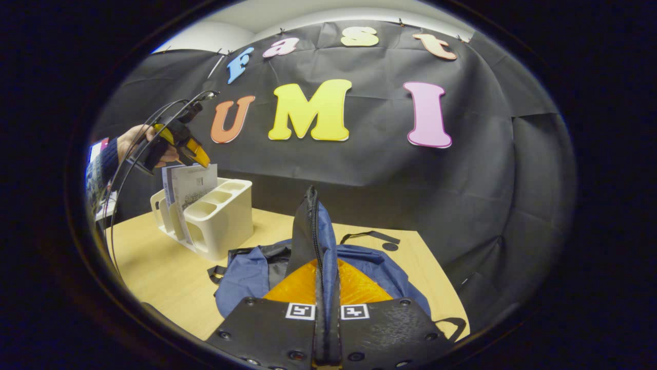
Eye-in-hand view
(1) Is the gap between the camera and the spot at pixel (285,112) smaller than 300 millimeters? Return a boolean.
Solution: False
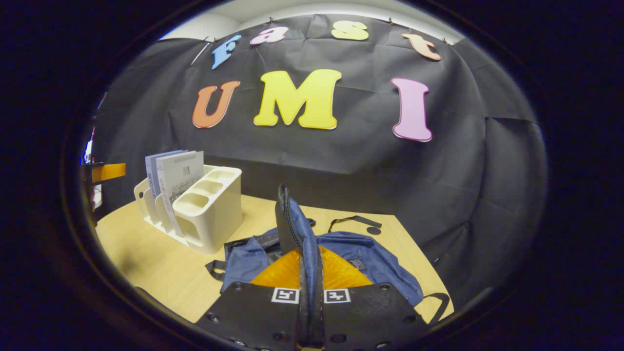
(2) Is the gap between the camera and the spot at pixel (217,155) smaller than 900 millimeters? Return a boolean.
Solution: True
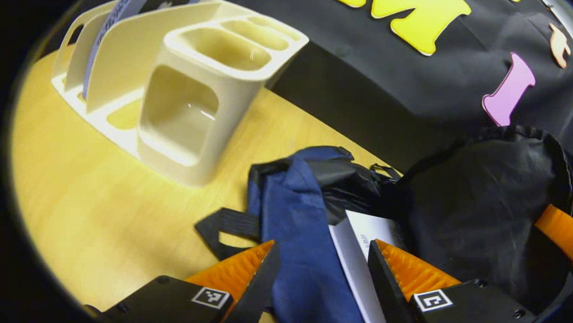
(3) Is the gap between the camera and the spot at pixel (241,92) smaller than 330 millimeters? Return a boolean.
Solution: True
